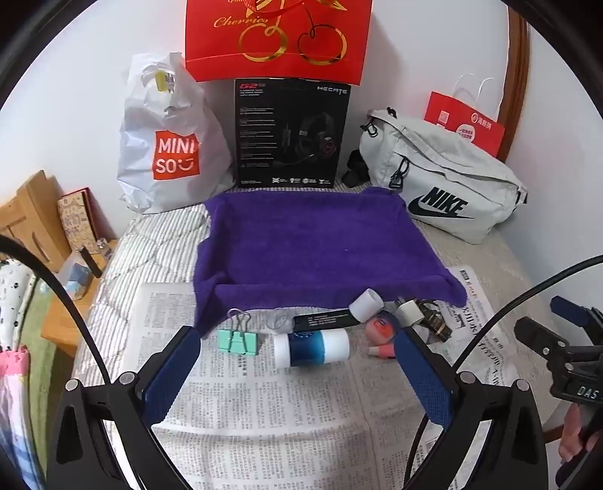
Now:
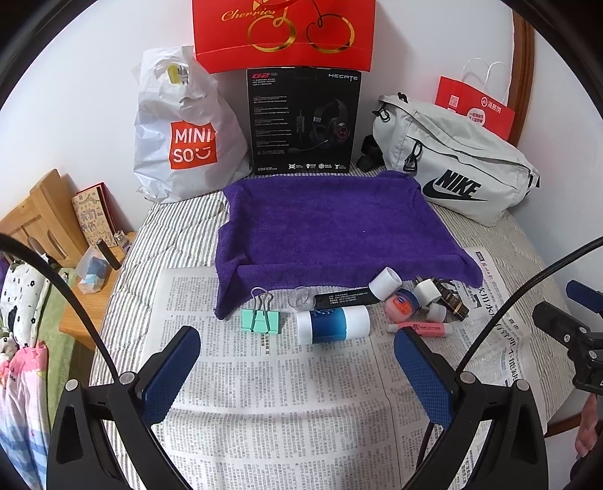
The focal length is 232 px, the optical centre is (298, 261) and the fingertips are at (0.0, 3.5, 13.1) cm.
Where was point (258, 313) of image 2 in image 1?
[235, 334]
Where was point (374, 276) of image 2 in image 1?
[355, 298]
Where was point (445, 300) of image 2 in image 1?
[428, 321]
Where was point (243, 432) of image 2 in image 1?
[220, 453]
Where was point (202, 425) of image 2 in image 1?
[180, 445]
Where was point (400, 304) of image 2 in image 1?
[381, 326]
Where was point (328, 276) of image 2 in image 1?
[308, 297]
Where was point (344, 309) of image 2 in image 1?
[323, 332]
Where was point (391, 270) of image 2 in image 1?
[372, 292]
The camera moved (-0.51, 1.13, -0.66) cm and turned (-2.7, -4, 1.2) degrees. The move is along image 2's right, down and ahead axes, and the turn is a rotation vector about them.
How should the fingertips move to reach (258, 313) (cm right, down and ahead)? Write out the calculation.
Same point in image 1: (235, 334)
Lens distortion: small
Without the rotation = (235, 334) rotated by (2.7, 4, -1.2) degrees = (254, 322)
Parallax in y = 322 − 313 = 9 px, too small to triangulate
Depth ≈ 24.7 cm
Right of the camera ≈ -4.4 cm
Down from the camera ≈ 5.7 cm
From the fingertips = (right, down, depth) − fingertips = (-4.4, 5.7, 24.7) − (0.0, 3.5, 13.1) = (-4.4, 2.2, 11.6) cm
Between the fingers? no
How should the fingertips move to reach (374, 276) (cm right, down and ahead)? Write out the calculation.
Same point in image 1: (355, 298)
Lens distortion: small
Without the rotation = (355, 298) rotated by (2.7, 4, -1.2) degrees = (373, 286)
Parallax in y = 286 − 276 = 10 px
Pixels from centre = 286 − 261 = 25 px
Depth = (focal length × move down − pixels from centre × move ahead) ÷ parallax = (232 × 1.13 − 25 × (-0.66)) ÷ 10 = (262.16 − (-16.5)) ÷ 10 = 278.66 ÷ 10 = 27.9 cm
Right of the camera ≈ 9.6 cm
Down from the camera ≈ 1.9 cm
From the fingertips = (right, down, depth) − fingertips = (9.6, 1.9, 27.9) − (0.0, 3.5, 13.1) = (9.6, -1.6, 14.8) cm
Between the fingers? no
